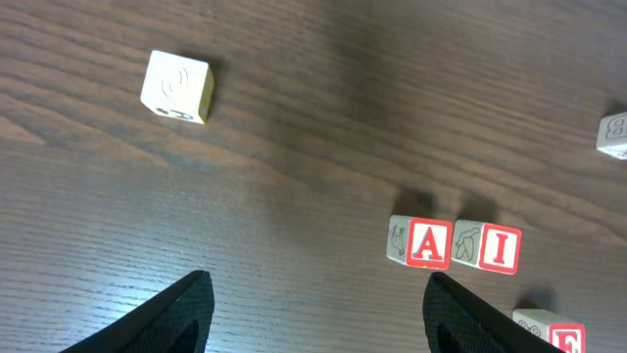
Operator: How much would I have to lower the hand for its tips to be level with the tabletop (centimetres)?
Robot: I'd estimate 11.7 cm.
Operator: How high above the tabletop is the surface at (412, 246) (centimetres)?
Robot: It's 3.0 cm up.
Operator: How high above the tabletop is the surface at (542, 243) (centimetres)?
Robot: It's 0.0 cm up.
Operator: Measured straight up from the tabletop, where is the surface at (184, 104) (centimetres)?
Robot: It's 3.0 cm up.
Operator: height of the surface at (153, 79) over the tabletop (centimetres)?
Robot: It's 3.0 cm up.
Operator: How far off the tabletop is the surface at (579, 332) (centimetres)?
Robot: It's 3.0 cm up.
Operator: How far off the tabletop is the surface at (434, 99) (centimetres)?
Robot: Its height is 0.0 cm.
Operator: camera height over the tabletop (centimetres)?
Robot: The camera is at 21.2 cm.
